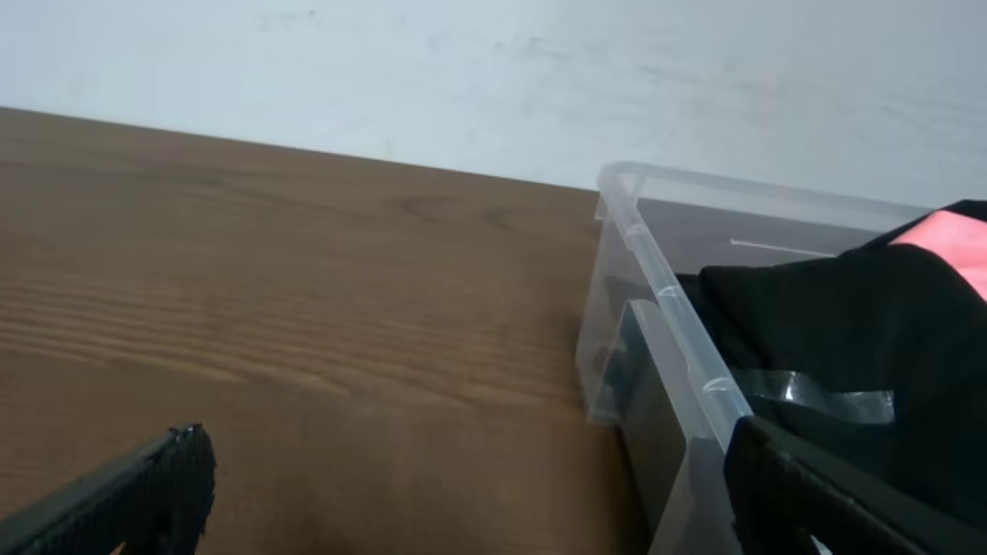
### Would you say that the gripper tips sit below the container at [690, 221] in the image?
Yes.

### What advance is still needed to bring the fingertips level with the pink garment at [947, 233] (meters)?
Around 0.180 m forward.

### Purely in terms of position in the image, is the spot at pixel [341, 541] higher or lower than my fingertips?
In the image, the spot at pixel [341, 541] appears lower than the fingertips.

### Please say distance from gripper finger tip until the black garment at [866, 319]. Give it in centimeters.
Roughly 21.7 cm.

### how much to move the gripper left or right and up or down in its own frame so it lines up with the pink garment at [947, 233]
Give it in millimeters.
Aligning the claw with the pink garment at [947, 233] in the tool frame takes 250 mm right and 37 mm down.

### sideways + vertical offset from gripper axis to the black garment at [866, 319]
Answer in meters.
Move the gripper 0.173 m right and 0.051 m down.

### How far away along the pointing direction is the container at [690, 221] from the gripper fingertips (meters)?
Close to 0.248 m.

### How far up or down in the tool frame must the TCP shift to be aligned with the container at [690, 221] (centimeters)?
The TCP, moving up or down in the tool frame to center on the container at [690, 221], needs to go 5.9 cm down.

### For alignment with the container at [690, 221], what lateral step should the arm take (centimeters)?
About 14.8 cm right.

